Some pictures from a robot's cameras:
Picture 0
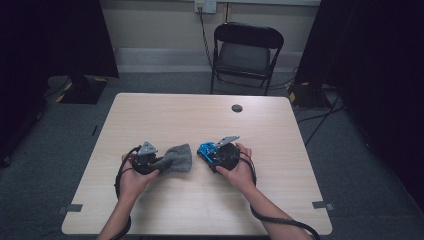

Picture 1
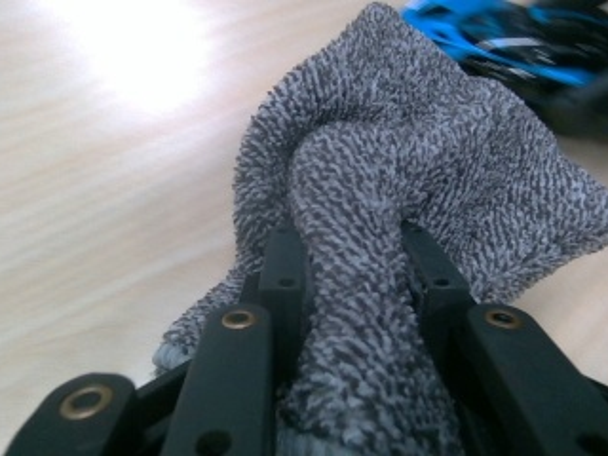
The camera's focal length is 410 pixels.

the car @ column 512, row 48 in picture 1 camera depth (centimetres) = 18
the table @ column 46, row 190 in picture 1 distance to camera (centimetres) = 16
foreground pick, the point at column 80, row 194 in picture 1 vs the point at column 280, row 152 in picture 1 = point at column 280, row 152 in picture 1
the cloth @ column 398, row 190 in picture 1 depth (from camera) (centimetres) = 10
